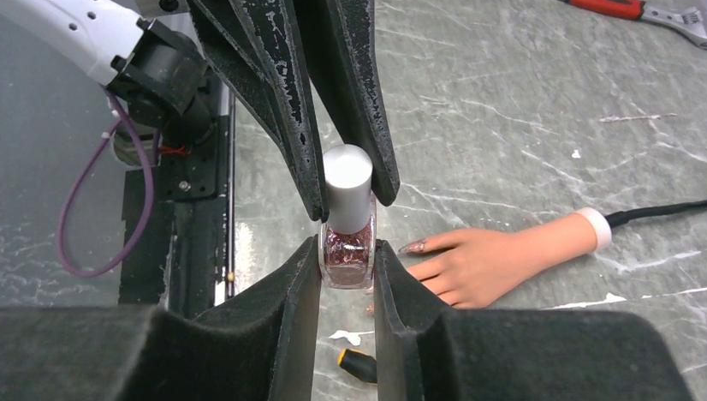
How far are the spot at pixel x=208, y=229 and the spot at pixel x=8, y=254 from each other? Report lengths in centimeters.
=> 23.1 cm
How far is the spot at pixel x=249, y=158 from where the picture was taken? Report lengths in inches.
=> 18.8 in
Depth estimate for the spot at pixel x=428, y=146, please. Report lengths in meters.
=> 0.474 m
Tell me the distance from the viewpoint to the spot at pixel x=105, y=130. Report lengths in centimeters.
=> 49.1 cm
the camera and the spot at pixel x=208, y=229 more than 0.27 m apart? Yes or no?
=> yes
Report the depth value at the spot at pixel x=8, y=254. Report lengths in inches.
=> 17.3 in
